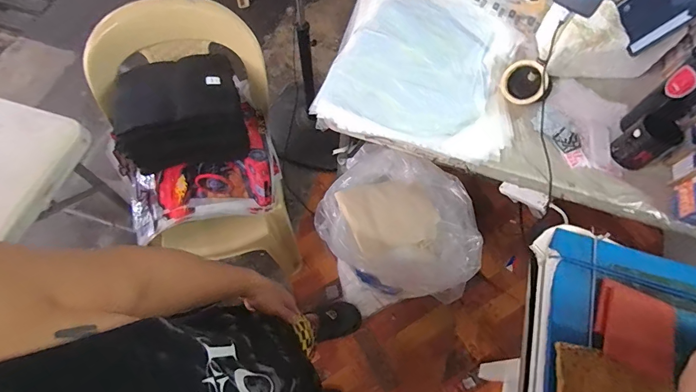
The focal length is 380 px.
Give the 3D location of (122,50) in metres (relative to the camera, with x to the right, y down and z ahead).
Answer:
(-0.583, -0.376, 0.982)

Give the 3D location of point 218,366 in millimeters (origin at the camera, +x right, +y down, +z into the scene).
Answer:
(-109, 144, 322)

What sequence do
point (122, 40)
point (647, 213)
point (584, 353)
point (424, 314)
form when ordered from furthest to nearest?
point (424, 314) > point (122, 40) > point (647, 213) > point (584, 353)

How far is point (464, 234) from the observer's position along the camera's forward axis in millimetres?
1087

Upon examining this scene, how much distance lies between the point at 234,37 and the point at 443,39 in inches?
21.51

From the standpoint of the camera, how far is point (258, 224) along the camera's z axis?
107.6 cm

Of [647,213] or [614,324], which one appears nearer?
[614,324]

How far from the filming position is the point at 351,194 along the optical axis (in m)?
1.113

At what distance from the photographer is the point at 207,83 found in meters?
0.947

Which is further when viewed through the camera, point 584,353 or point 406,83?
point 406,83

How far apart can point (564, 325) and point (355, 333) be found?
1000 mm

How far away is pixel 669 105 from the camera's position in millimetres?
782

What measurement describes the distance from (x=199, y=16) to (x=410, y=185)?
750mm

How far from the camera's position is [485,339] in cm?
144.1

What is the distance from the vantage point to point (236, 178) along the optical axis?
1.041 meters

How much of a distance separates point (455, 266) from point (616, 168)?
45.2cm

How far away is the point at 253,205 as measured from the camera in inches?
40.96

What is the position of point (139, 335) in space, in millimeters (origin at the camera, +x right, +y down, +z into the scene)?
(-135, 90, 246)

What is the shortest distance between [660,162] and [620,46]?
276 millimetres

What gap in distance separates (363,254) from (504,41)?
67.2 cm

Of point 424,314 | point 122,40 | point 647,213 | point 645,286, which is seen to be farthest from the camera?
point 424,314

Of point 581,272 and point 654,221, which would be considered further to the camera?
point 654,221

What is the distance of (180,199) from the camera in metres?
0.961
